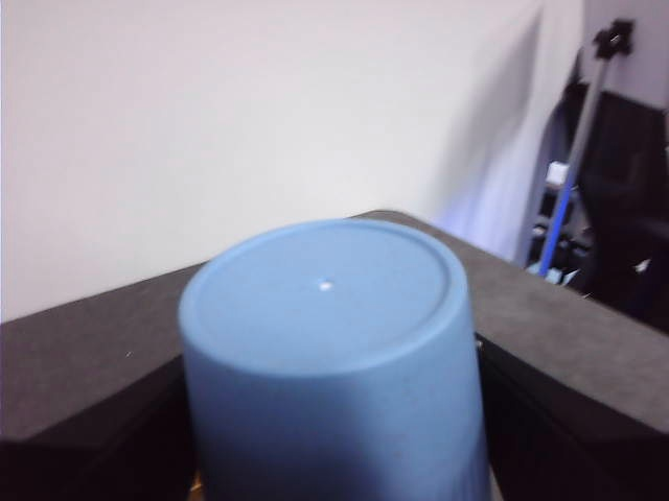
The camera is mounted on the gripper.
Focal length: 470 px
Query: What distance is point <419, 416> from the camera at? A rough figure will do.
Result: 3 in
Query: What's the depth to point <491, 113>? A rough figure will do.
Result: 41 in
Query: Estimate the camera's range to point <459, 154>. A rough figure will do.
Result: 40 in
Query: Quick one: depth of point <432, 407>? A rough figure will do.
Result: 3 in
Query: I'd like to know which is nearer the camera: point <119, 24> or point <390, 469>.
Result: point <390, 469>
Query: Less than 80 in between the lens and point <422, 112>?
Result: yep
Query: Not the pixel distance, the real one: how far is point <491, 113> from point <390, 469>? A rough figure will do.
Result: 42 in
